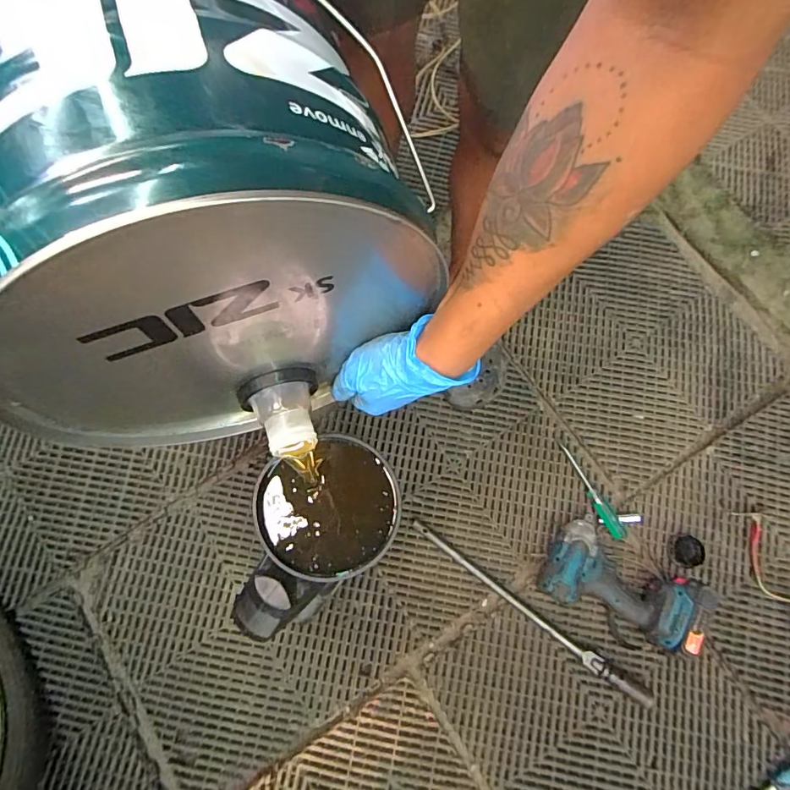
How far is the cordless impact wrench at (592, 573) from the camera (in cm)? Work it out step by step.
Edge pixels: (548, 546), (708, 618)
Physical span across the view ~ 27.6 cm
Apparent span = sqrt((708 - 548)**2 + (618 - 546)**2) = 175 px
Focal length ~ 480 px
Distance = focal length * physical span / apparent span = 480 * 27.6 / 175 = 75.7 cm
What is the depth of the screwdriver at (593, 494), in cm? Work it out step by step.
Edge pixels: (559, 446), (626, 534)
Physical span across the view ~ 19.1 cm
Apparent span = sqrt((626 - 559)**2 + (534 - 446)**2) = 111 px
Distance = focal length * physical span / apparent span = 480 * 19.1 / 111 = 82.6 cm
